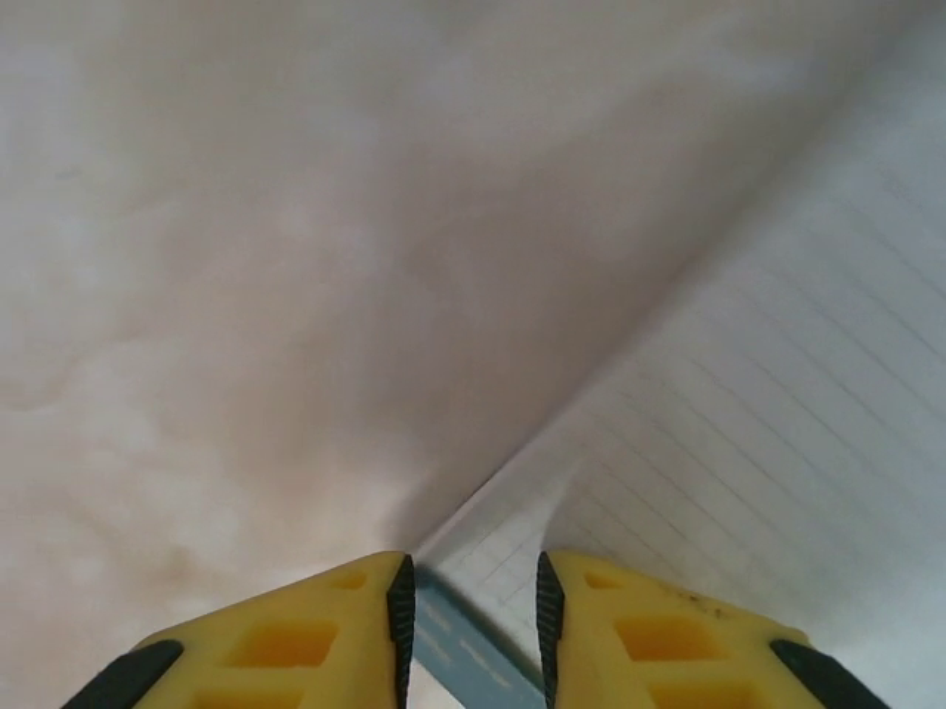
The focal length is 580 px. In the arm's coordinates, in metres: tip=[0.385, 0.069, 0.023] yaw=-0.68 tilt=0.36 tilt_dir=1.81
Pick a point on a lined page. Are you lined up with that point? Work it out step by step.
Lined page: pixel (739, 429)
Where the gripper would land: (499, 534)
Offset right in the picture: about 0.039 m
Offset up in the picture: about 0.024 m
Picture right, in the arm's axes = (cos(yaw), sin(yaw)) = (cos(-0.68), sin(-0.68)) = (0.778, -0.629)
Picture up, in the arm's axes = (-sin(yaw), cos(yaw)) = (0.629, 0.778)
Move = offset right * picture right + offset up * picture up = 0.039 * (0.778, -0.629) + 0.024 * (0.629, 0.778) = (0.045, -0.006) m
Goal = tip + move = (0.385, 0.069) + (0.045, -0.006) = (0.430, 0.063) m
Length of the move = sqrt(0.045^2 + (-0.006)^2) = 0.045 m
Lined up (within 0.02 m)? 0.045 >= 0.02, so no
